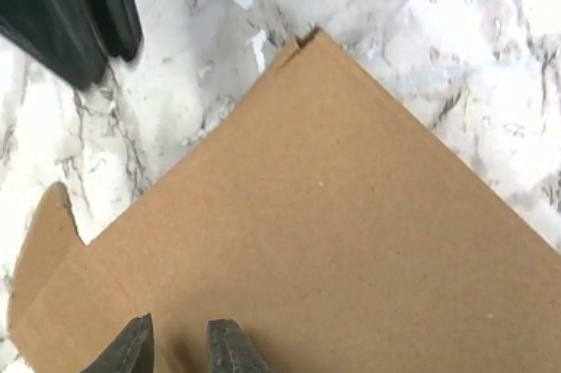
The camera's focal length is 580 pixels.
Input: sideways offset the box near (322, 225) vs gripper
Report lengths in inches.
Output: Approximately 1.5 in right.
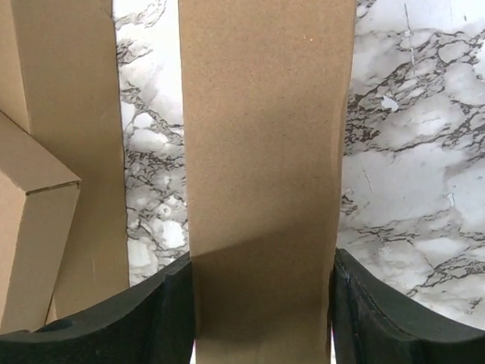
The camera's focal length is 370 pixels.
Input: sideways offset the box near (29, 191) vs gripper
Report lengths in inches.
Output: Approximately 4.5 in left.
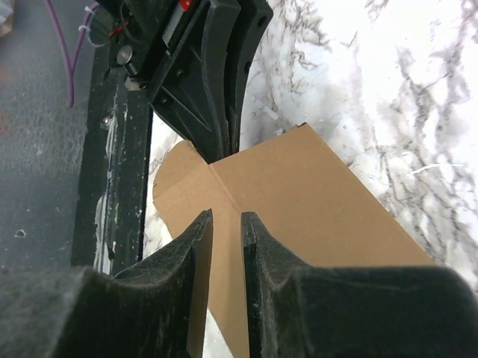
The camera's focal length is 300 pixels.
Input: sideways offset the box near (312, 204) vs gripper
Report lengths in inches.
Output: Approximately 2.2 in right.
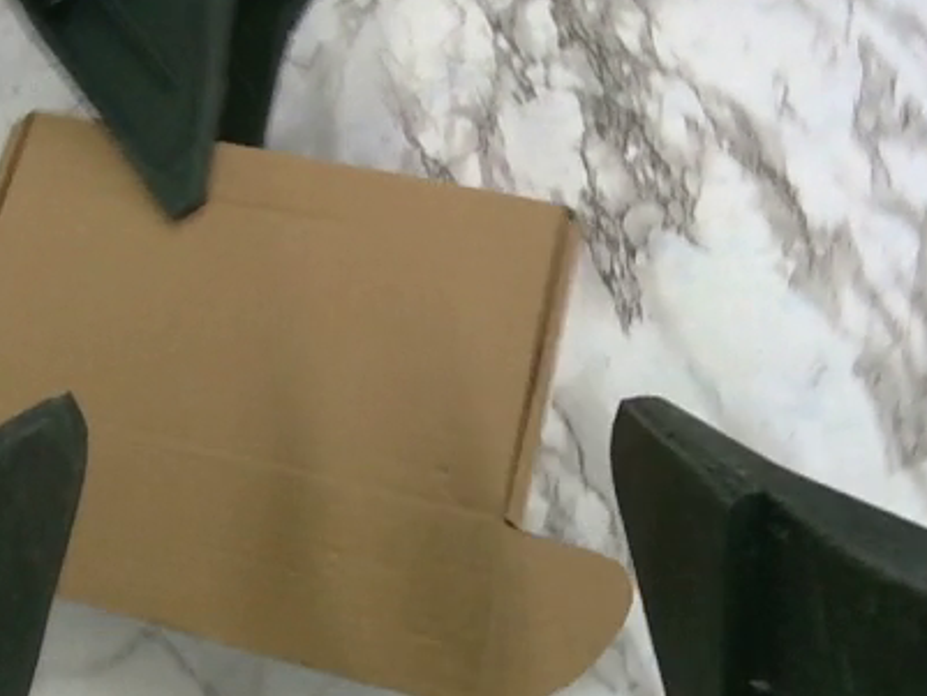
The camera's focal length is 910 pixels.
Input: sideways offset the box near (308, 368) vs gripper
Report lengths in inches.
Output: Approximately 0.6 in left.
